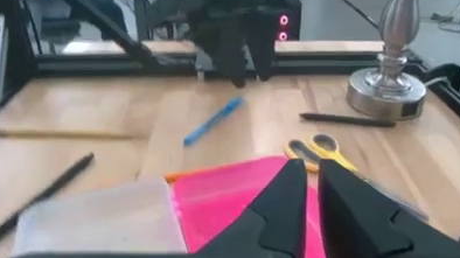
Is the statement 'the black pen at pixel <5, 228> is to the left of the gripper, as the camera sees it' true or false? true
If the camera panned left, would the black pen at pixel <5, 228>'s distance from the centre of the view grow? no
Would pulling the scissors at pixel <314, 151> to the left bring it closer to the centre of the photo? yes
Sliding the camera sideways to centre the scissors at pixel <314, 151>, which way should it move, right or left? right
